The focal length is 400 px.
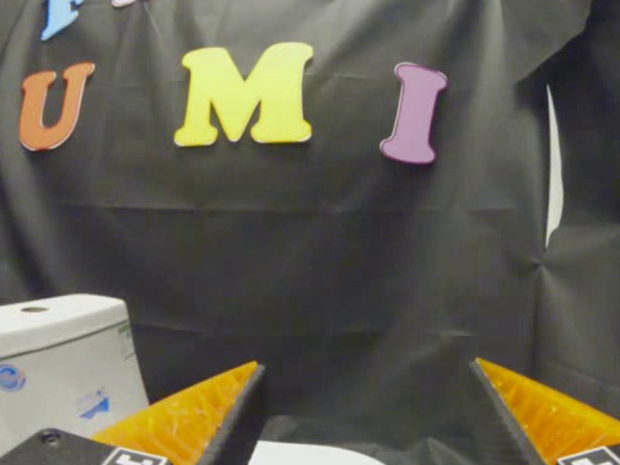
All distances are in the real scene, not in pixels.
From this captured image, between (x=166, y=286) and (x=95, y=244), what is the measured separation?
291 millimetres

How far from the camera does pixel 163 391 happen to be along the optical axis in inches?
48.22

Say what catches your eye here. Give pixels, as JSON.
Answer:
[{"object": "white tank", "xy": [42, 368]}]

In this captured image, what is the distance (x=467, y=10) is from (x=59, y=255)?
1586mm

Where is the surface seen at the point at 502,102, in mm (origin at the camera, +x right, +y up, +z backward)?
(495, 392, -895)

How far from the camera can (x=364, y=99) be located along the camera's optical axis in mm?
1016

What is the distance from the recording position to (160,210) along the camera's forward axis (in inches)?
44.40

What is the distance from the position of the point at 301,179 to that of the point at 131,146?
54.4cm

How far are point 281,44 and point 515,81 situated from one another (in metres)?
0.654

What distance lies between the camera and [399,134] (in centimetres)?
100.8

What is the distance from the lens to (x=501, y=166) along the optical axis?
2.991 feet

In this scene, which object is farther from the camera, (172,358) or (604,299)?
(172,358)

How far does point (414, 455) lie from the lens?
43.21 inches

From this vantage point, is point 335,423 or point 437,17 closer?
point 437,17

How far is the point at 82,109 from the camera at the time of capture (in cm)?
108.0

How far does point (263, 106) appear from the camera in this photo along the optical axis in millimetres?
1026

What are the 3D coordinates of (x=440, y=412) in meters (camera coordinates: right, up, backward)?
(0.384, -0.662, -1.078)
